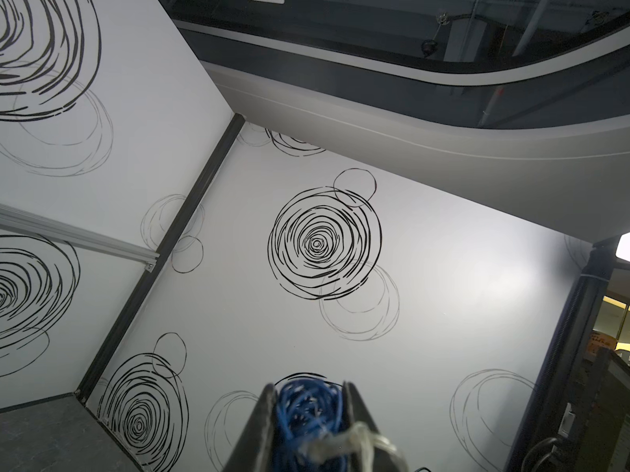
camera range to point x=589, y=134: 156.7 centimetres.
camera range to point x=281, y=324: 71.0 centimetres.
camera range to point x=47, y=370: 67.8 centimetres.
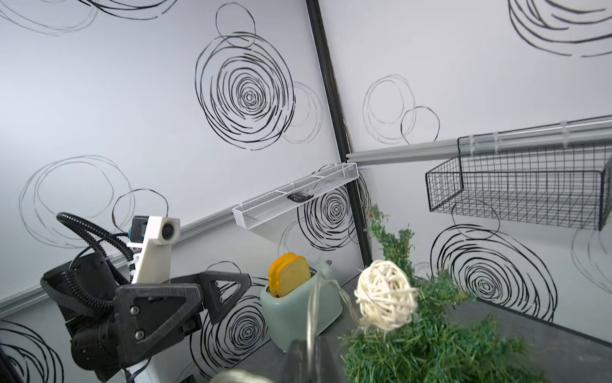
camera range to point x=429, y=13: 63.7 centimetres.
camera range to point x=452, y=254: 79.1 centimetres.
camera range to point x=245, y=216: 74.2 centimetres.
